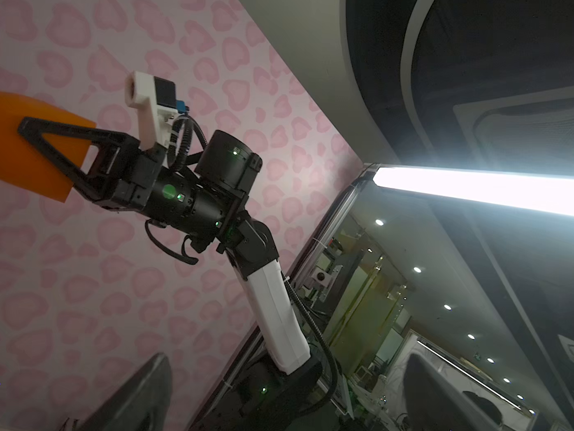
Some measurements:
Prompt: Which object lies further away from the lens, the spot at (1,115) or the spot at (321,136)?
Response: The spot at (321,136), it's more distant.

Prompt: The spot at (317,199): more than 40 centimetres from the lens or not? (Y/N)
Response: Y

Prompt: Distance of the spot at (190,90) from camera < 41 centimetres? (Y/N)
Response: N

